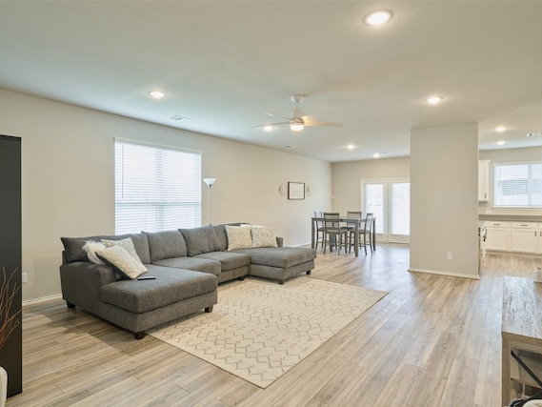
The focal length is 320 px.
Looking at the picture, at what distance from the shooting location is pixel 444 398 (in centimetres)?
217

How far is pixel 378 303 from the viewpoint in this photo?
4.16 meters

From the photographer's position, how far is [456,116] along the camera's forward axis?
5013 millimetres

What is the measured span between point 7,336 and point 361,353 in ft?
8.69

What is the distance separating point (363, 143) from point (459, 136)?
2.18 metres

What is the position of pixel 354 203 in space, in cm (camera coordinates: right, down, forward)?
(273, 0, 1061)

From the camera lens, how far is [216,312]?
12.4ft

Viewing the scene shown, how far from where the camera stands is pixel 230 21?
90.6 inches

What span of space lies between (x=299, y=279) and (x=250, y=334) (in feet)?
7.38

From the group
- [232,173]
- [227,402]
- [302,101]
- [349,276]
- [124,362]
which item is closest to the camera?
[227,402]

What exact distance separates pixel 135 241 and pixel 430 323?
3.74m

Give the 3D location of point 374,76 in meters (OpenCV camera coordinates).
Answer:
(1.07, -1.31, 3.35)

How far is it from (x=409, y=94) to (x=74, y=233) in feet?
15.5

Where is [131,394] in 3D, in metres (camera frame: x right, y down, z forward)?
(-0.95, 1.30, 2.19)

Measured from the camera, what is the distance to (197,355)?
275 cm

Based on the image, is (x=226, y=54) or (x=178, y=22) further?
(x=226, y=54)

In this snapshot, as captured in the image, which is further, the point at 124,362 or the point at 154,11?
the point at 124,362

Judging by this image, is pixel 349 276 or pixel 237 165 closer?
pixel 349 276

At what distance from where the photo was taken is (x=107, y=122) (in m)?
4.76

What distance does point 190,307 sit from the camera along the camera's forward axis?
348cm

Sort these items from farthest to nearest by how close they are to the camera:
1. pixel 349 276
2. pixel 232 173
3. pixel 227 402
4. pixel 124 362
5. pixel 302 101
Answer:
1. pixel 232 173
2. pixel 349 276
3. pixel 302 101
4. pixel 124 362
5. pixel 227 402

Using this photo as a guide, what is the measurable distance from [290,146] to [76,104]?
459cm

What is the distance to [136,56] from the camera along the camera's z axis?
2870 millimetres
